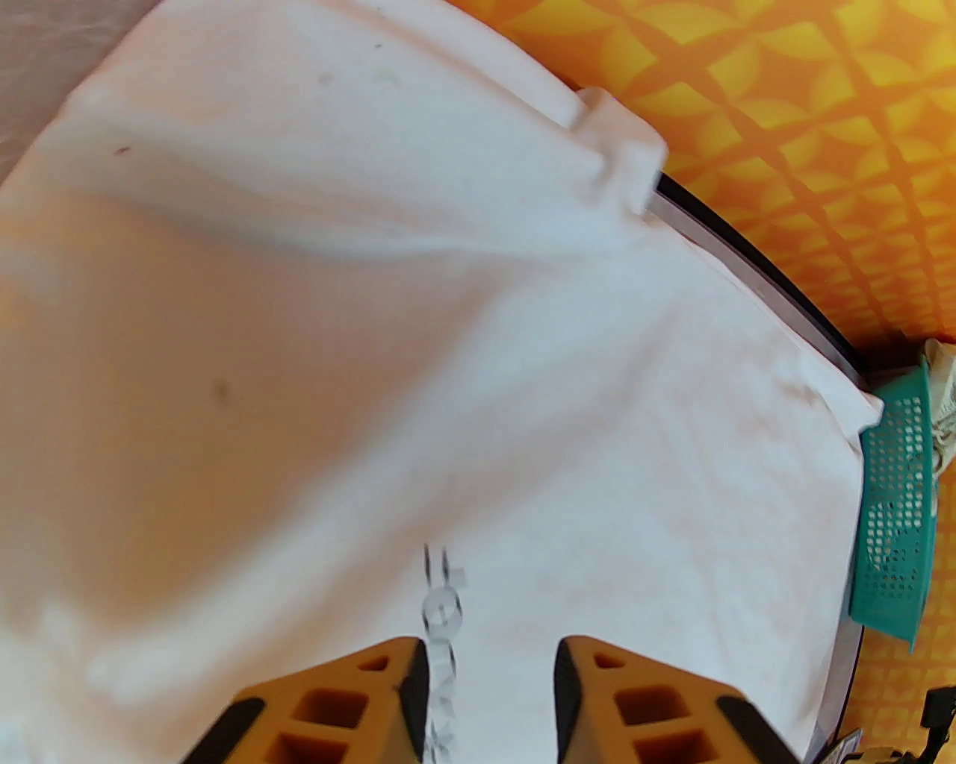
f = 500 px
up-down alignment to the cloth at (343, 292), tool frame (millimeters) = up by 46
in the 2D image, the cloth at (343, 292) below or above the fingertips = above
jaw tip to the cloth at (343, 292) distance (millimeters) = 94
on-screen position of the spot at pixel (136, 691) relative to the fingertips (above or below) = below
